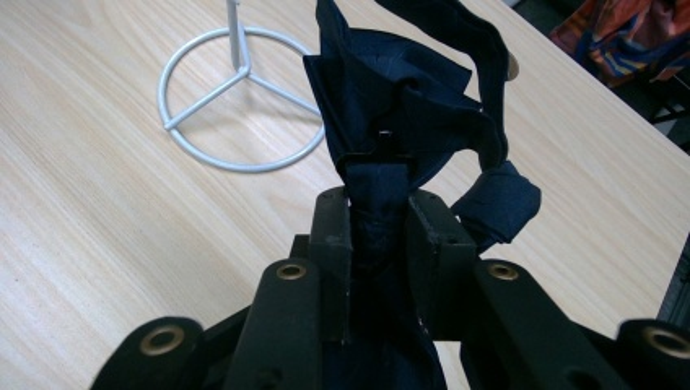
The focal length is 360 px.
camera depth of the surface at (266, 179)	26.7 cm
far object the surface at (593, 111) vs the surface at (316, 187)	the surface at (593, 111)
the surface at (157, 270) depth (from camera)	22.9 cm
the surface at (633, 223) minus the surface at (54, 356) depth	13.1 cm
